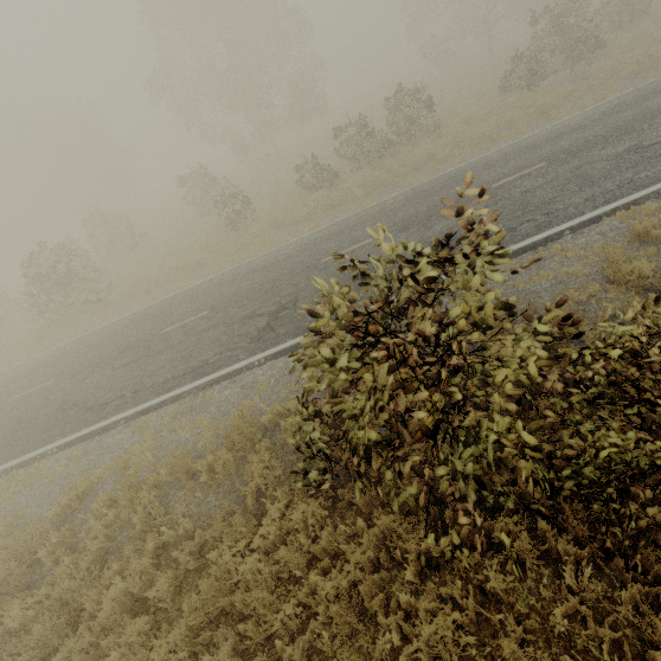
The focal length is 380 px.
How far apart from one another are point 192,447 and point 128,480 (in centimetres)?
122

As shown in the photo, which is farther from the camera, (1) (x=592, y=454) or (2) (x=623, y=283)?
(2) (x=623, y=283)

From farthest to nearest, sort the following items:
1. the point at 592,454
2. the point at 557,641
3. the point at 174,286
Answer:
the point at 174,286
the point at 557,641
the point at 592,454

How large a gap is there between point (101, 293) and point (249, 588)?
19.8m

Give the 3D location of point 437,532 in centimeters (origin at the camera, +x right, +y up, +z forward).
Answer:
(141, -262, 502)

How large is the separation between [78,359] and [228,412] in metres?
8.78

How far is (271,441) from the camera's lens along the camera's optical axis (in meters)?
7.29

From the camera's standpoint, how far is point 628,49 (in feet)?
59.4

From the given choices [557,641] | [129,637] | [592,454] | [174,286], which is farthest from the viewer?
[174,286]

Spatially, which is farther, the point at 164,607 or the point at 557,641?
the point at 164,607

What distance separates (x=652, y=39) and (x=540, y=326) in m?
23.7

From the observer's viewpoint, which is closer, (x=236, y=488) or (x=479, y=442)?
(x=479, y=442)

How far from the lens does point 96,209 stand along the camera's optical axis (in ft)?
86.4

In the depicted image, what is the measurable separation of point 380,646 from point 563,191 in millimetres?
10474

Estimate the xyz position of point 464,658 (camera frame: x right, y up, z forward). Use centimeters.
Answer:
(139, -335, 400)

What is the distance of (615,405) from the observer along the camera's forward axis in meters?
3.45

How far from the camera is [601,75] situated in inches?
628

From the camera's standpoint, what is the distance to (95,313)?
18.8 meters

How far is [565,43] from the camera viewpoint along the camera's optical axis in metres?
19.3

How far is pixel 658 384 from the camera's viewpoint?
320 cm

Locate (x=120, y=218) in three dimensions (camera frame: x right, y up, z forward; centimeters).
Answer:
(-1486, 803, 2725)
